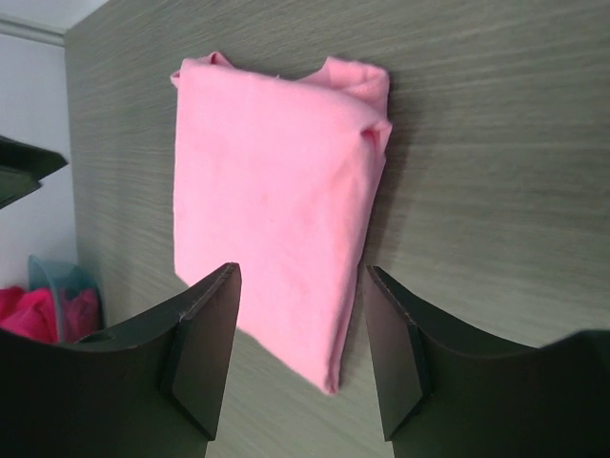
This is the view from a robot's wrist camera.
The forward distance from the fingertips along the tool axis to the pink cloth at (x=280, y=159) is 11.6 cm.
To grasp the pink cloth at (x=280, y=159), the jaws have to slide left.
